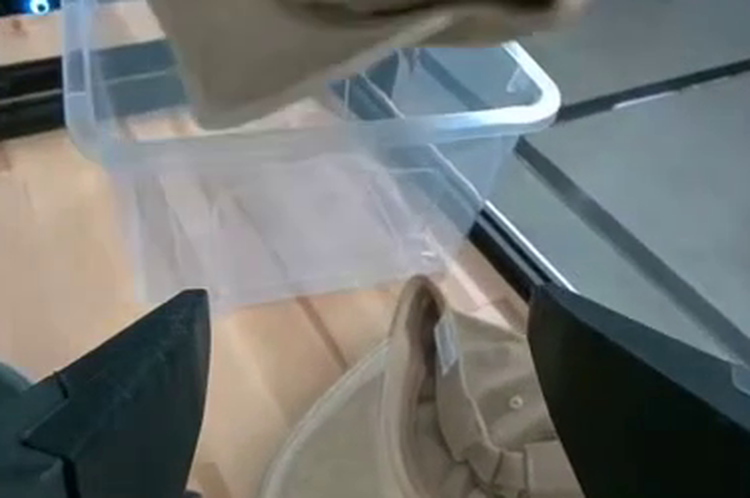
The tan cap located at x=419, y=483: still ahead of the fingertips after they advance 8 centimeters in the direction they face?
Yep
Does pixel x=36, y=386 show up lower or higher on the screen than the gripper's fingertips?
Lower
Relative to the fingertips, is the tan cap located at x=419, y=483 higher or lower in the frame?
Lower
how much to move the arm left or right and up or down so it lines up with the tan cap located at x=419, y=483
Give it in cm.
Right: 4.1 centimeters; down: 19.5 centimeters
